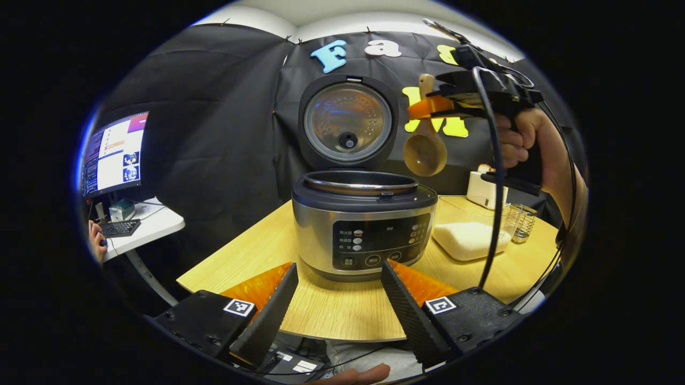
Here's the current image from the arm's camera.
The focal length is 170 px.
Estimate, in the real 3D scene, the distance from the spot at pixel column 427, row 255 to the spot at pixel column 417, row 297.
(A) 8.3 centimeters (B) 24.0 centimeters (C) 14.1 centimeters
B
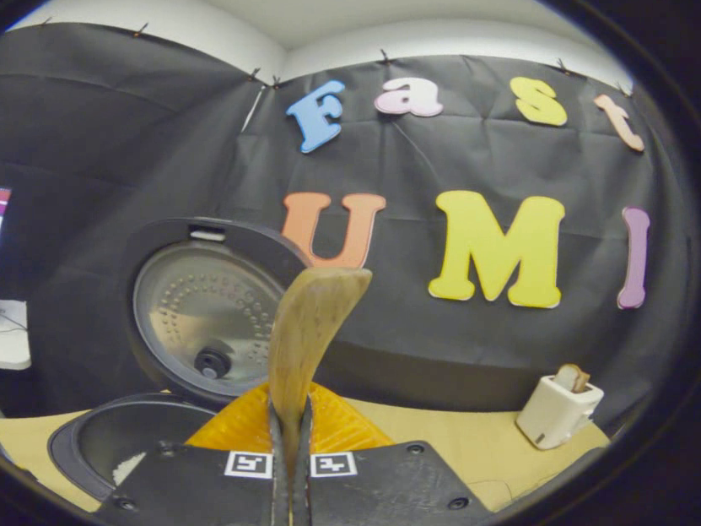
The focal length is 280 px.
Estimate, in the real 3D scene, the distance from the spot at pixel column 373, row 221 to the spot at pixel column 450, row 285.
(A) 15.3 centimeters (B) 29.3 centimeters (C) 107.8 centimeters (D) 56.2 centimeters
B
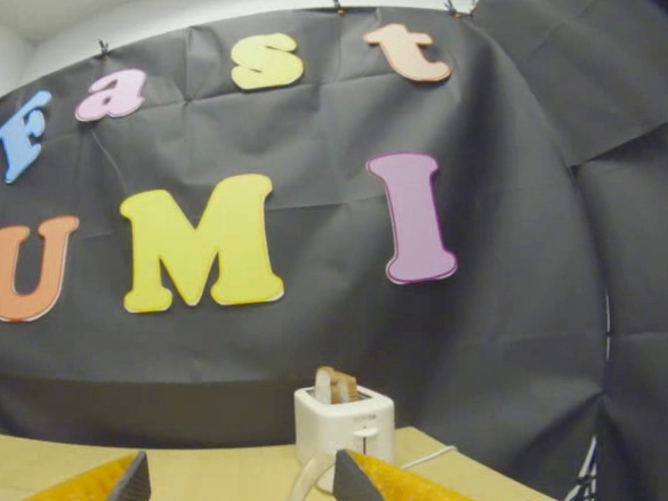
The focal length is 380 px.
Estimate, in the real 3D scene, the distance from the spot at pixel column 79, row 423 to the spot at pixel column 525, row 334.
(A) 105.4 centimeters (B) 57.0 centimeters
A
